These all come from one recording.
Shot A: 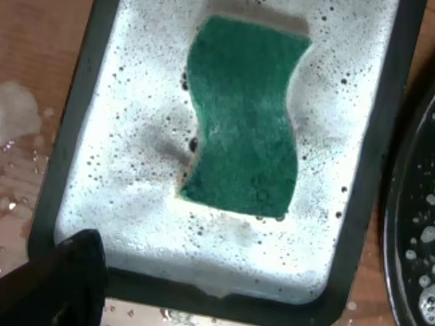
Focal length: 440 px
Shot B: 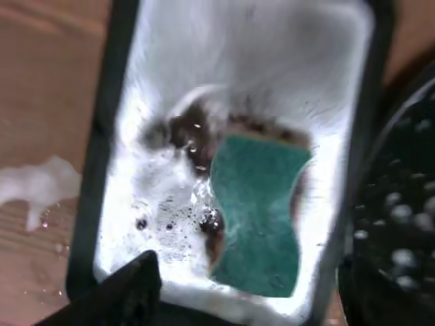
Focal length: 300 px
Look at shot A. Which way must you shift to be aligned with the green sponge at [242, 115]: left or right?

left

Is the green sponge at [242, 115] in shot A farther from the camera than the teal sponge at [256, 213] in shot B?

yep

